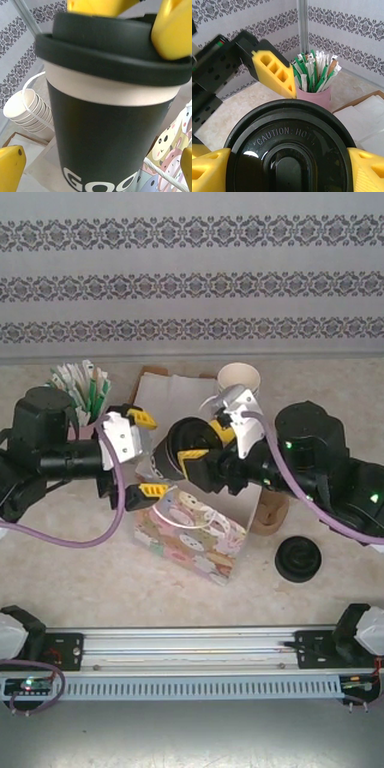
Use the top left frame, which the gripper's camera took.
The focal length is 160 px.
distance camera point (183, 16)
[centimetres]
Roughly 5.0cm.

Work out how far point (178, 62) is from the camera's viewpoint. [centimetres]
6.3cm.

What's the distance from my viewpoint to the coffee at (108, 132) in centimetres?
That's 7.0cm.

